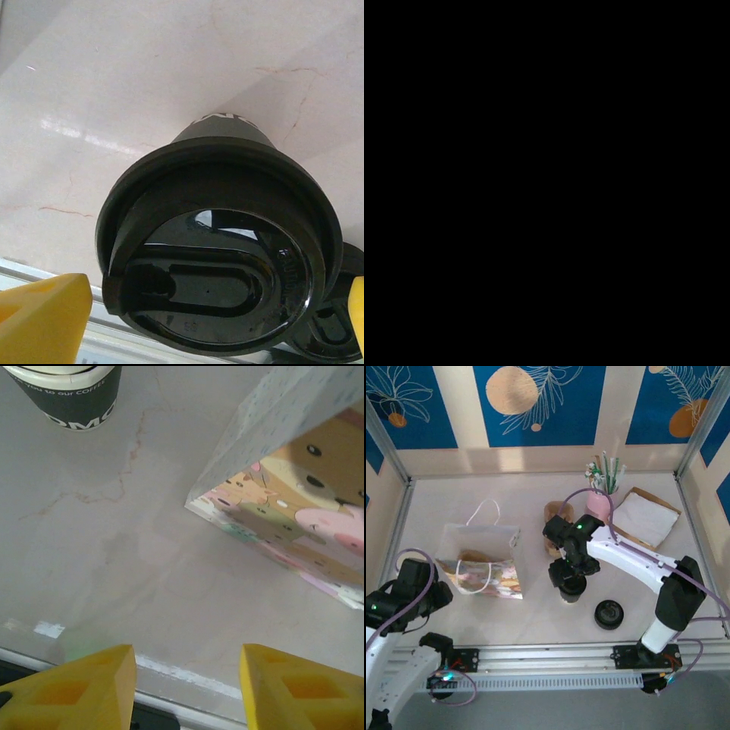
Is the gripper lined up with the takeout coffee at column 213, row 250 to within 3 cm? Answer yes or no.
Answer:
yes
